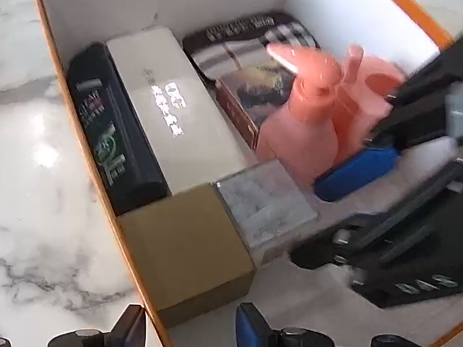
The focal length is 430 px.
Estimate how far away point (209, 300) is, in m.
0.230
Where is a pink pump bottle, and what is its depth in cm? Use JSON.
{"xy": [301, 121], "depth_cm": 23.7}
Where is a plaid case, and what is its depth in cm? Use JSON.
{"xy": [245, 37], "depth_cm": 33.1}
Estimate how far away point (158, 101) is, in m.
0.288
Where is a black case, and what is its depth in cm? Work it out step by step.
Position in the image: (113, 138)
Edges: (86, 138), (137, 117)
Span in the image = sqrt((137 - 86)^2 + (138 - 117)^2) = 55 px
True span ≈ 3.7 cm
Distance from the camera = focal length * true span / span in the image = 430 * 3.7 / 55 = 28.9 cm
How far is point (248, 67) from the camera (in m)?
0.319
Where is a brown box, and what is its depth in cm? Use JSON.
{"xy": [188, 251], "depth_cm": 22.4}
